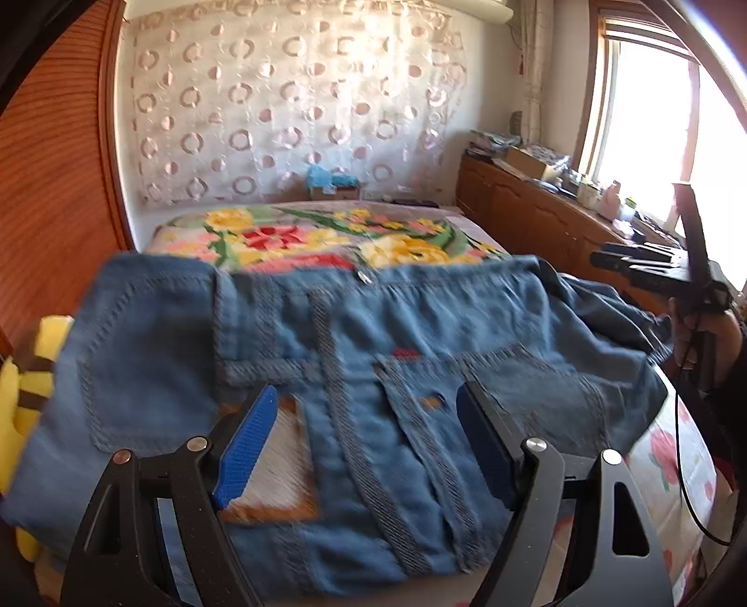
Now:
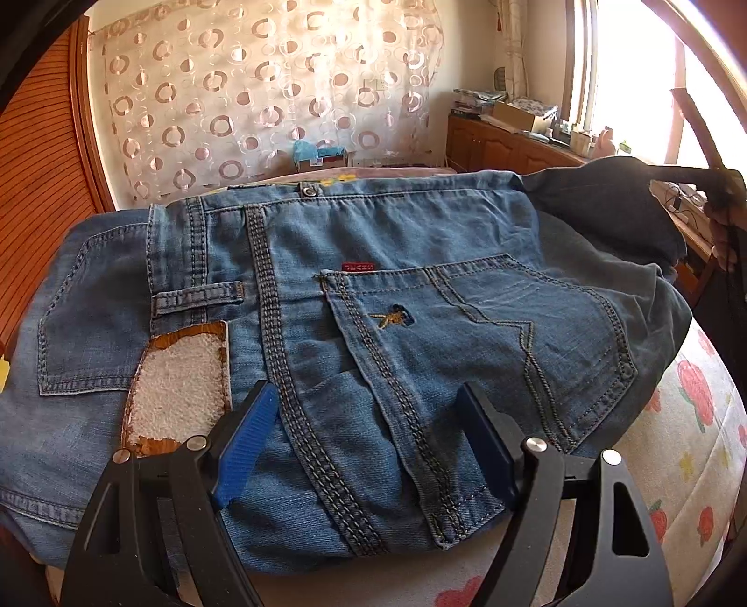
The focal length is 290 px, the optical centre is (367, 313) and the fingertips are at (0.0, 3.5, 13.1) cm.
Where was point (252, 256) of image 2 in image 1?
[318, 339]
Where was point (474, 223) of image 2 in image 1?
[495, 311]
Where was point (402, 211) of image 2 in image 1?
[440, 299]
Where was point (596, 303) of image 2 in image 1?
[586, 393]
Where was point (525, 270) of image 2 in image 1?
[533, 359]
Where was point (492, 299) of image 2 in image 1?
[506, 388]
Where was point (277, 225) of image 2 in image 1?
[339, 311]
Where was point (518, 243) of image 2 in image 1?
[529, 331]
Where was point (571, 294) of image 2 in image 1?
[568, 384]
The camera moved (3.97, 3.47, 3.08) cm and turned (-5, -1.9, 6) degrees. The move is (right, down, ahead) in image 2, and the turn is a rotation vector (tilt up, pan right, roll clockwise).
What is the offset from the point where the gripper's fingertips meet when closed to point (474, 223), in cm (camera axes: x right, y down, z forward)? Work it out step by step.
Same point in image 1: (495, 311)
Lens distortion: too large to triangulate
Estimated depth ≈ 21.5 cm
Right of the camera ≈ 8.6 cm
Down from the camera ≈ -7.3 cm
From the fingertips = (right, down, depth) − fingertips = (8.6, -7.3, 21.5) − (0.0, 3.5, 13.1) = (8.6, -10.8, 8.4) cm
Between the fingers? no
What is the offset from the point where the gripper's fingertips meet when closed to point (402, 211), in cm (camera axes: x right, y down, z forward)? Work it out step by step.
Same point in image 1: (440, 299)
Lens distortion: too large to triangulate
Estimated depth ≈ 19.9 cm
Right of the camera ≈ 2.6 cm
Down from the camera ≈ -7.4 cm
From the fingertips = (right, down, depth) − fingertips = (2.6, -7.4, 19.9) − (0.0, 3.5, 13.1) = (2.6, -10.9, 6.8) cm
Between the fingers? no
